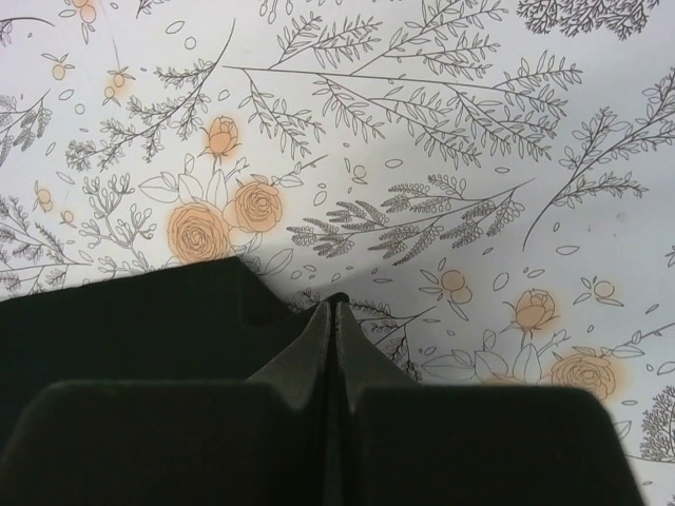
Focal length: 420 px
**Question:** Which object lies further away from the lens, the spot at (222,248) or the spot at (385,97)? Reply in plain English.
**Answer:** Ranking the spot at (222,248) and the spot at (385,97) by depth, the farther comes out as the spot at (222,248).

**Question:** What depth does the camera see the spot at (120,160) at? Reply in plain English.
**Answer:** The z-distance from the camera to the spot at (120,160) is 22.9 cm.

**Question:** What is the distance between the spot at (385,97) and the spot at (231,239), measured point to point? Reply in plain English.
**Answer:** The estimated distance from the spot at (231,239) to the spot at (385,97) is 10.6 cm.

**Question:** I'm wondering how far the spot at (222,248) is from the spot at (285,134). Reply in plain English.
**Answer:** The 3D distance between the spot at (285,134) and the spot at (222,248) comes to 7.0 cm.

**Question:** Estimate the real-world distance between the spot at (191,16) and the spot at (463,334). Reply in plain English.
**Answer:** The estimated distance from the spot at (463,334) to the spot at (191,16) is 20.4 cm.

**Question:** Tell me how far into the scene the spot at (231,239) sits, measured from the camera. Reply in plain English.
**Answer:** In camera coordinates, the spot at (231,239) has a depth of 22.2 cm.

